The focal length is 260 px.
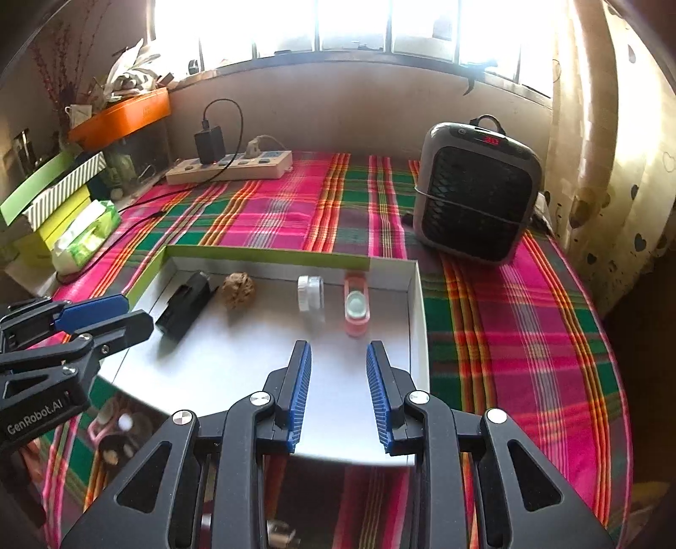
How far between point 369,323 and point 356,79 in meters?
0.465

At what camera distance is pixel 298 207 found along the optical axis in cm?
32.2

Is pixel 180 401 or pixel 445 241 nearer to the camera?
pixel 180 401

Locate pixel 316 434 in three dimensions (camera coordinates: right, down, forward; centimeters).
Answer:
(-1.2, 9.5, 14.3)

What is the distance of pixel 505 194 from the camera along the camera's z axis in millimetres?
181

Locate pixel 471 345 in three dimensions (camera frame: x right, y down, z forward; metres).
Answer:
(0.109, 0.050, 0.184)

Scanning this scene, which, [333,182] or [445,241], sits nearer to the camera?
[445,241]

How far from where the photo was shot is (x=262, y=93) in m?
0.424

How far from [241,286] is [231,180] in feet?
0.958

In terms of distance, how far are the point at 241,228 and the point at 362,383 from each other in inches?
8.90

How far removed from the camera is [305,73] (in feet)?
1.277

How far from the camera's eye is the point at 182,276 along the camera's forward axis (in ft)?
0.775

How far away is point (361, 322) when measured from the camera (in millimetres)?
179

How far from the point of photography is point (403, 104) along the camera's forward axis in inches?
16.07

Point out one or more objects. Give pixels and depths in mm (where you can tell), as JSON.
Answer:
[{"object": "charger", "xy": [209, 145], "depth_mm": 381}, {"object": "black block", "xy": [186, 306], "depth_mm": 187}, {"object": "green tissue pack", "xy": [85, 241]}, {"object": "grey heater", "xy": [475, 199], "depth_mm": 199}, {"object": "brown walnut", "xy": [239, 290], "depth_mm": 196}, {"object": "pink case", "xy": [357, 307], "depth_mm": 184}]

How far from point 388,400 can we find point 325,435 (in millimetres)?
90

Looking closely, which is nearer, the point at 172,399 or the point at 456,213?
the point at 172,399

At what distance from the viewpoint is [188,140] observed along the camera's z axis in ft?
1.633
